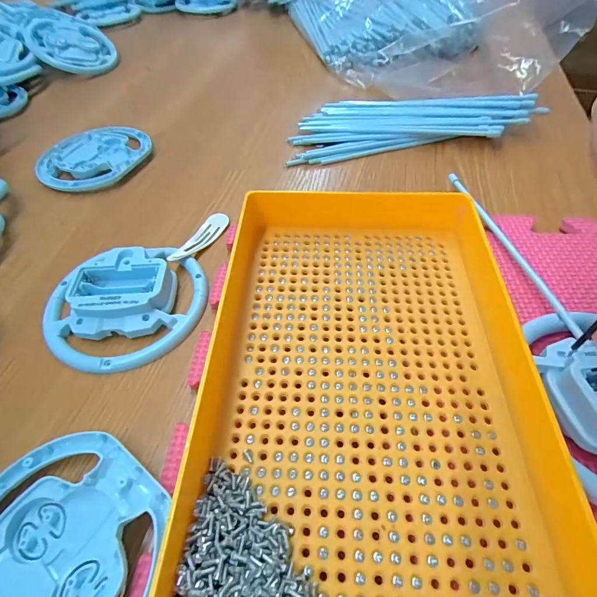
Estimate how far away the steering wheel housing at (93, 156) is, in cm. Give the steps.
Edge pixels: (37, 179), (152, 141)
Physical size ≈ 11.6 cm
Size in pixels = √((152 - 37)² + (179 - 141)²) = 121 px
Focal length ≈ 360 px
Depth = focal length · physical size / size in pixels = 360 · 11.6 / 121 = 34.5 cm
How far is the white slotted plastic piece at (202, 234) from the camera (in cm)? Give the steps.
Edge pixels: (177, 261), (226, 214)
Physical size ≈ 5.2 cm
Size in pixels = √((226 - 177)² + (261 - 214)²) = 68 px
Depth = focal length · physical size / size in pixels = 360 · 5.2 / 68 = 27.5 cm
